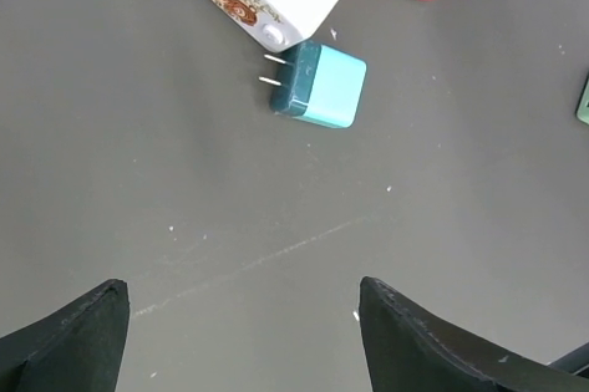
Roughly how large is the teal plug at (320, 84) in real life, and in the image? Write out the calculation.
Actual span ≈ 5.0 cm
Endpoints: (277, 72), (360, 95)
Span in the image = √((360 - 277)² + (95 - 72)²) = 86 px
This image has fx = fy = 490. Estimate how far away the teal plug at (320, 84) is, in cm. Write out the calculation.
Depth = focal length × actual span / span in the image = 490 × 5.0 / 86 = 28.5 cm
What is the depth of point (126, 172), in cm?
27.9
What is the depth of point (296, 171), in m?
0.308
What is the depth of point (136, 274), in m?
0.290
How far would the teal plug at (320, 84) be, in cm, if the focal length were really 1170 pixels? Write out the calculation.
Depth = focal length × actual span / span in the image = 1170 × 5.0 / 86 = 68.0 cm
